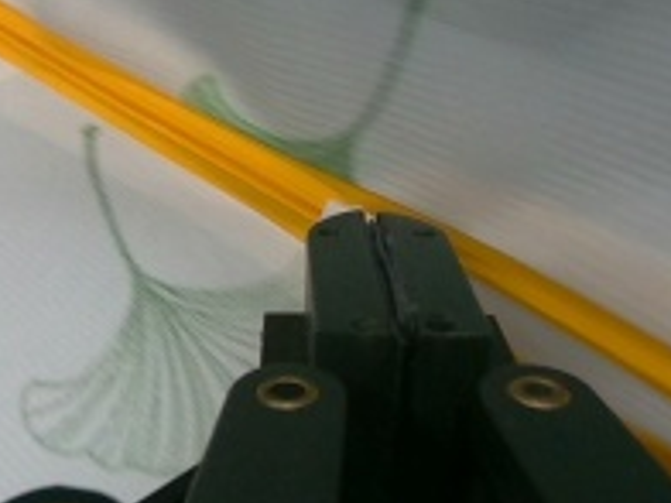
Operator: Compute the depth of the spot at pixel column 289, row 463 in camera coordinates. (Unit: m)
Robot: 0.058 m.
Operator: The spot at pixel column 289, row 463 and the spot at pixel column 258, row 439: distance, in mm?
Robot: 4 mm.
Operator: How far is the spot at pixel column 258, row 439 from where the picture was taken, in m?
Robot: 0.061 m.
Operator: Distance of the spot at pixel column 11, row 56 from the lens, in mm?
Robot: 165 mm.
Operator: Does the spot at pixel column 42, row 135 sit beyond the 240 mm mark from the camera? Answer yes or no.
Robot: No.
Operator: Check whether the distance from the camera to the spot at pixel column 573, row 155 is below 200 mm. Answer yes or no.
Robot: Yes.
